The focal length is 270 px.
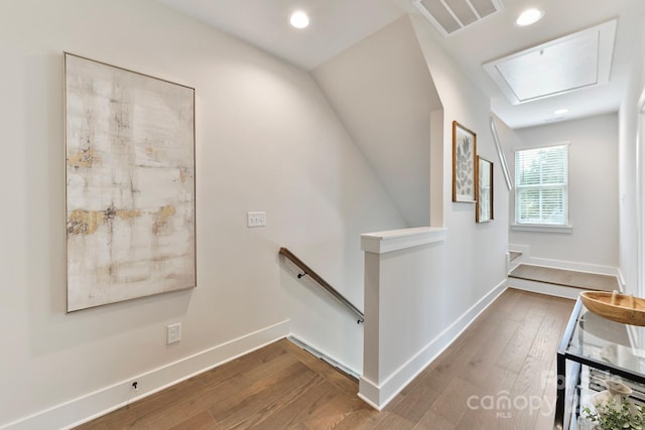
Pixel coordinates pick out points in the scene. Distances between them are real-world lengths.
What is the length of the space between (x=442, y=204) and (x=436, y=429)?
1.53m

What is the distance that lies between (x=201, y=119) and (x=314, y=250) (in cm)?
149

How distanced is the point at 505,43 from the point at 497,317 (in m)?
2.64

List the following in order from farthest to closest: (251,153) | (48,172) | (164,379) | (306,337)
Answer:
1. (306,337)
2. (251,153)
3. (164,379)
4. (48,172)

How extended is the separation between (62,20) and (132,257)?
1.30 meters

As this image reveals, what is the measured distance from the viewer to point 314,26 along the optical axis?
199 centimetres

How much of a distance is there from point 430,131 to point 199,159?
189cm

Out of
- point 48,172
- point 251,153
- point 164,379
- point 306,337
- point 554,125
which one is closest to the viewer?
point 48,172

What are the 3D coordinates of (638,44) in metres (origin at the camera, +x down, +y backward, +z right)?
(-1.33, -2.12, 2.46)

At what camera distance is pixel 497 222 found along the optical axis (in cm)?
356

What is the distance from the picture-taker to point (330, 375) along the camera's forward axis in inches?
75.2

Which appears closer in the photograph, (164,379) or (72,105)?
(72,105)

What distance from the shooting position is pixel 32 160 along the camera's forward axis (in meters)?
1.36

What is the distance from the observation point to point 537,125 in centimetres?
472

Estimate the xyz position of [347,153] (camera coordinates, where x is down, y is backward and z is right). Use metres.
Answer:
(-0.67, -2.98, 0.27)

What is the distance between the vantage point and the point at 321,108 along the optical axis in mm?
2744

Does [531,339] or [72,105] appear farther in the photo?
[531,339]

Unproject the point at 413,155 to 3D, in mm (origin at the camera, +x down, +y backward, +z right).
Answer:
(-610, -2797, 935)

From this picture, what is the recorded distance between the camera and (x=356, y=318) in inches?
121

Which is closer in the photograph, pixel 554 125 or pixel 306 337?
pixel 306 337

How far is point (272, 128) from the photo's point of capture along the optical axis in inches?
91.3

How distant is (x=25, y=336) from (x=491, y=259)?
13.5ft

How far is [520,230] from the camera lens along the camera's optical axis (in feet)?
16.7
